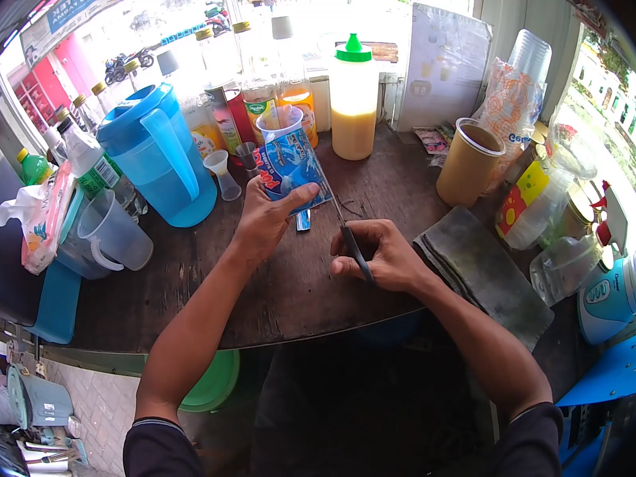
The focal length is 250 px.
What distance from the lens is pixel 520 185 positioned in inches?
11.29

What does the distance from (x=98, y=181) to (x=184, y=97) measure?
213 mm

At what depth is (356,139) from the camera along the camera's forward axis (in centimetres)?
40.0

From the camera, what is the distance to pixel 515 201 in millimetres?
298

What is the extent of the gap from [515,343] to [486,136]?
30.6 centimetres

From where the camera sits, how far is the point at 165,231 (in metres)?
0.396

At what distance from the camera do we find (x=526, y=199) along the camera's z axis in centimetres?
27.1

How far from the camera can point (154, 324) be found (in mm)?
305

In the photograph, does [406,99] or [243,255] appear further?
[406,99]

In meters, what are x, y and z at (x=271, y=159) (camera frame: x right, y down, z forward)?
(-0.052, -0.091, 0.270)

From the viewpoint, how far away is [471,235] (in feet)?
1.114

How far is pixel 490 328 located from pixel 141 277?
535 millimetres

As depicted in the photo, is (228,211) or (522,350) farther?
(228,211)

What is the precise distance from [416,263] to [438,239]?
4.02 inches

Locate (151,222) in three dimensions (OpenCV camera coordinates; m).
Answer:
(-0.334, -0.033, 0.410)

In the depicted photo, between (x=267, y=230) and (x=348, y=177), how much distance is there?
0.218 metres

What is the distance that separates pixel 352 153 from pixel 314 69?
167 mm

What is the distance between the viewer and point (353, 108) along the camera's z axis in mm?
358

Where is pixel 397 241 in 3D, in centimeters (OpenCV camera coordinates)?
(9.4, 0.3, 28.1)

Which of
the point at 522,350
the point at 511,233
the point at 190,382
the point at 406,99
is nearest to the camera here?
the point at 522,350

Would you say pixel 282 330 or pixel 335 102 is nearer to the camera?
pixel 282 330

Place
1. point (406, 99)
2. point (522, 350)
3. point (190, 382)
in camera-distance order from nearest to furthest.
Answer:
point (522, 350) → point (190, 382) → point (406, 99)

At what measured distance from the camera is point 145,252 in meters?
0.364
